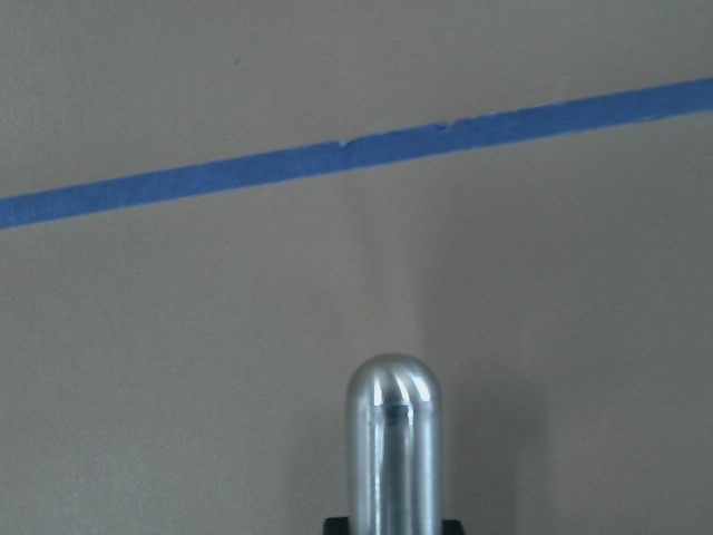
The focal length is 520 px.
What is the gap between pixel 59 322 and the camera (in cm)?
17.8

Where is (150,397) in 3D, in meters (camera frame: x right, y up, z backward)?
(-0.072, -0.044, -0.180)

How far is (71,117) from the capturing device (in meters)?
0.17

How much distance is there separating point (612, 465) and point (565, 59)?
13.5 centimetres

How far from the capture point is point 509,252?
6.69 inches

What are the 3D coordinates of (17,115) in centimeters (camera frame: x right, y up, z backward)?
(-11.3, 5.2, -17.1)

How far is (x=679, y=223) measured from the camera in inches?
6.57

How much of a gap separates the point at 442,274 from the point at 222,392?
8.6cm

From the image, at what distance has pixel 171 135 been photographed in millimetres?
170

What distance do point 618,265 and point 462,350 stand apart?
0.189ft

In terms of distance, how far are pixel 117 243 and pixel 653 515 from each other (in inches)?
8.09

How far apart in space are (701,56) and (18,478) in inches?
10.66

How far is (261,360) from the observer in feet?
0.58

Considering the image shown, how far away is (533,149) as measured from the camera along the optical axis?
0.17 metres

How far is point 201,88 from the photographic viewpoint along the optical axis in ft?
0.55

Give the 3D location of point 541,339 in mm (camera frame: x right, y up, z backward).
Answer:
(61, -23, -172)

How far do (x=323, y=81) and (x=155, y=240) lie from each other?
0.250 ft

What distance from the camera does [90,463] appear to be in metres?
0.18
